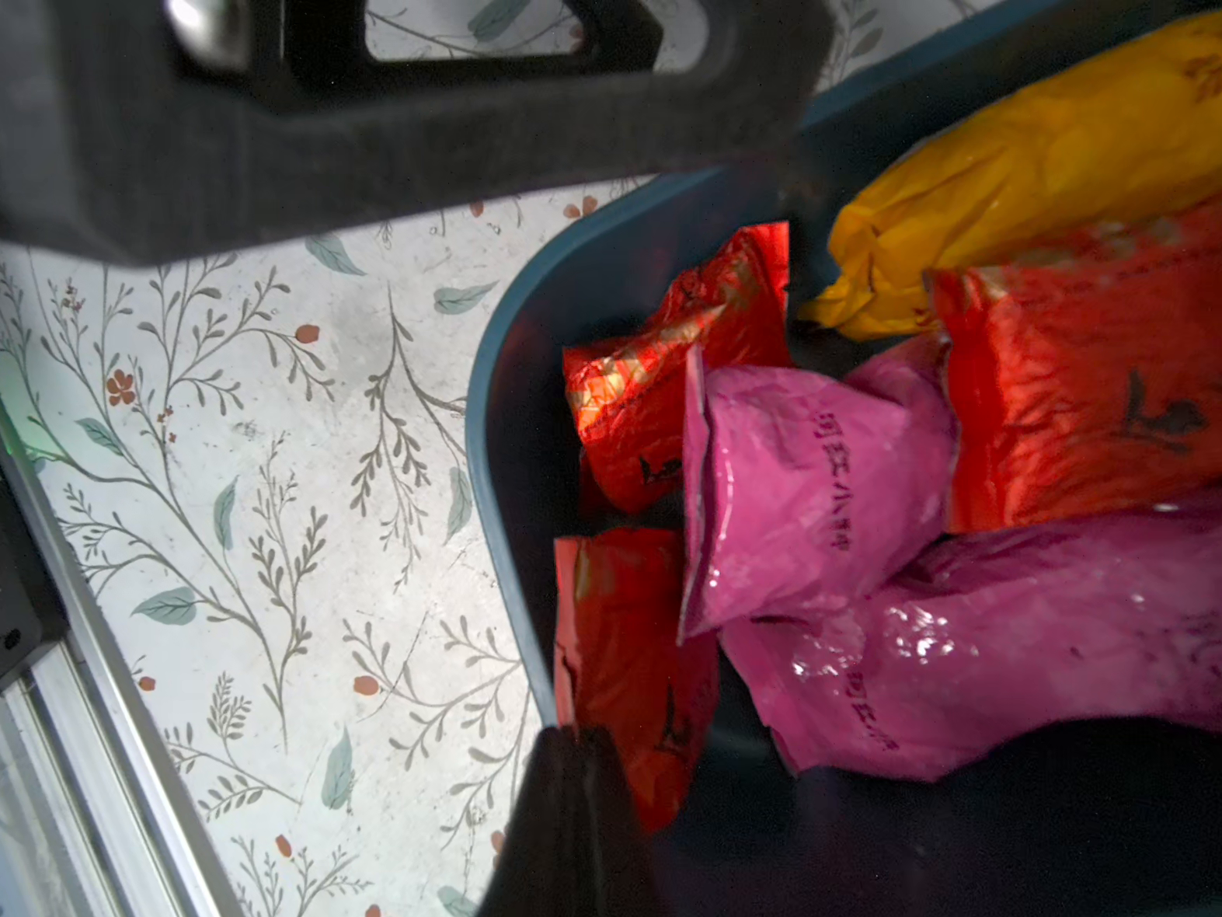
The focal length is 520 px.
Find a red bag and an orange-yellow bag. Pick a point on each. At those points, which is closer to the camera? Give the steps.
Red bag: pixel (724, 299), depth ~ 12.4 cm
Orange-yellow bag: pixel (1190, 124), depth ~ 10.3 cm
Comparison: 10.3 < 12.4
Closer: orange-yellow bag
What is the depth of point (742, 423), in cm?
9.8
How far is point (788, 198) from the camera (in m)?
0.126
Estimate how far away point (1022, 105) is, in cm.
10.9
